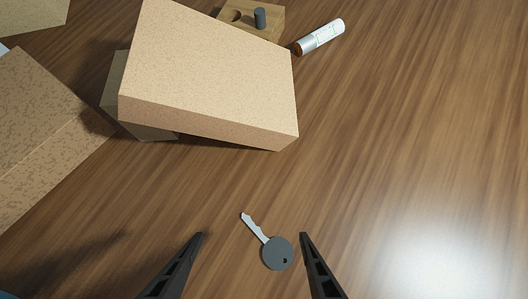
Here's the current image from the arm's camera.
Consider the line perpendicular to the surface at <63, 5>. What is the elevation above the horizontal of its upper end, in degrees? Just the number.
0

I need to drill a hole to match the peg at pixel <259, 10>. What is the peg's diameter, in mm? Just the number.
13

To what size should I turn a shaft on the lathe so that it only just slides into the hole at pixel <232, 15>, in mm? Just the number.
23

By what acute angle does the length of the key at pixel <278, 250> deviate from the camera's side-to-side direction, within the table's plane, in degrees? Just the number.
56

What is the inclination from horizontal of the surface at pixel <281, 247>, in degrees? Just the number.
0

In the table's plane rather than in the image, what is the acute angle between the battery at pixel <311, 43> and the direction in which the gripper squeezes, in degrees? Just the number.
34

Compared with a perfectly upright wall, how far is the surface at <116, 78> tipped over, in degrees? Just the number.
90

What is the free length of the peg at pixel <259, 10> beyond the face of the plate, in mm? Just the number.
19

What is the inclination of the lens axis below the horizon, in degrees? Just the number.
65

